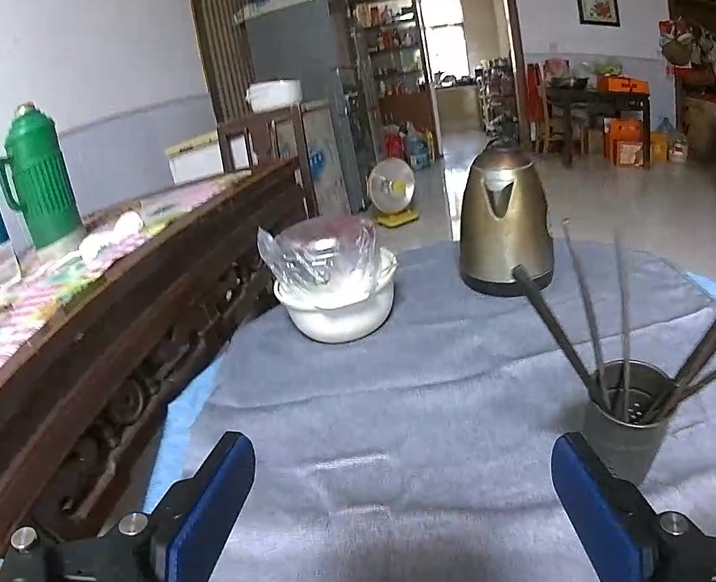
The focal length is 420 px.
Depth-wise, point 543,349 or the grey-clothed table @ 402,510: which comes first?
The grey-clothed table @ 402,510.
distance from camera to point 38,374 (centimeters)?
34.4 cm.
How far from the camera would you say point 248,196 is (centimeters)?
79.7 cm.
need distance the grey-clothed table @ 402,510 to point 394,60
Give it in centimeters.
472.7 cm.
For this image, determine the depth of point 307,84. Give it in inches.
107.1 in.
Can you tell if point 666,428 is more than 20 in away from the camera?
No.
